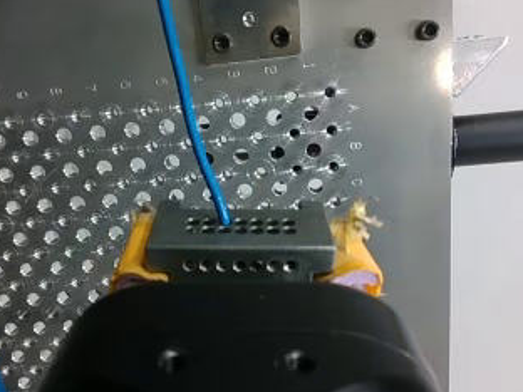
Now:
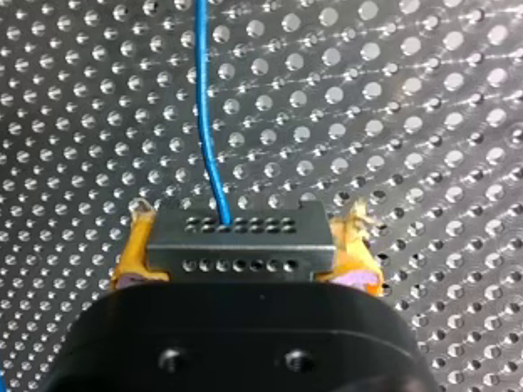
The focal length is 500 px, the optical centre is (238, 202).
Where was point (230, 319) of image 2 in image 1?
on the gripper
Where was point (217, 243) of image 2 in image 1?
moved
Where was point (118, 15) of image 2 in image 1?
out of view
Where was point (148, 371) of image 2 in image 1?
on the gripper
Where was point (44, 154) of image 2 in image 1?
out of view
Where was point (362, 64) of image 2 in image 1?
out of view
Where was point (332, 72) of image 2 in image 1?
out of view
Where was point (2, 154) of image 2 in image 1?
out of view
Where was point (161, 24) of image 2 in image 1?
out of view
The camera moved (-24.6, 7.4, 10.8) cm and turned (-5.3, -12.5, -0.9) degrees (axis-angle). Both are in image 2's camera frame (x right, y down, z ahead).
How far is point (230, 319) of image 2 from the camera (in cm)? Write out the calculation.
Same point in image 1: it moves with the camera, so can't triangulate
Depth by eye ~ 8.0 cm
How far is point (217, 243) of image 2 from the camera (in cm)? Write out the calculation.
Same point in image 1: it moved, so can't triangulate
Depth by eye ~ 11.4 cm
